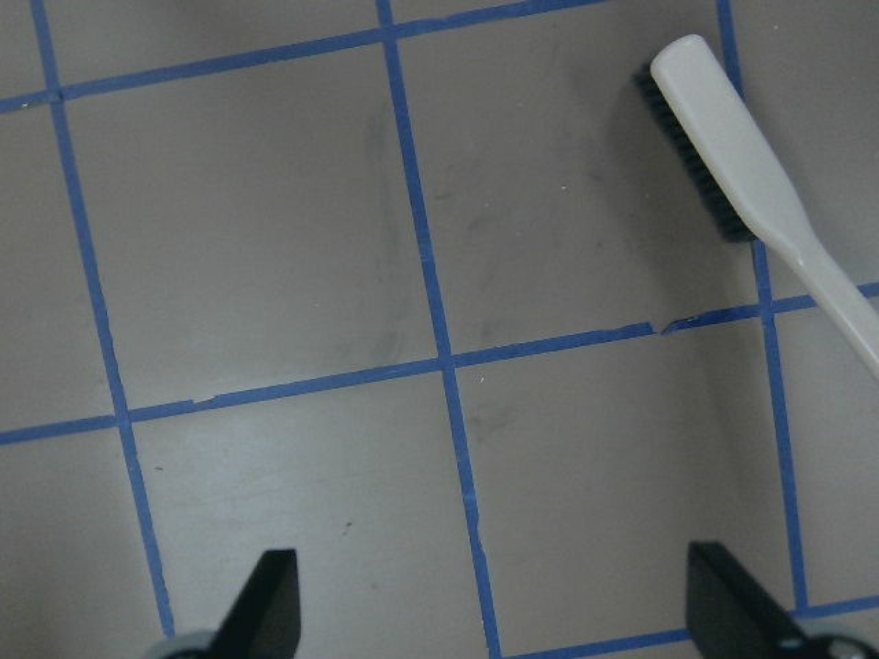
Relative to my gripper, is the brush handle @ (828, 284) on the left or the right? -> right
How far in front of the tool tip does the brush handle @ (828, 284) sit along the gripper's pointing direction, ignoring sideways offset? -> approximately 0.241 m
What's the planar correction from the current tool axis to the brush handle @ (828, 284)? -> 0.228 m to the right, then 0.064 m up
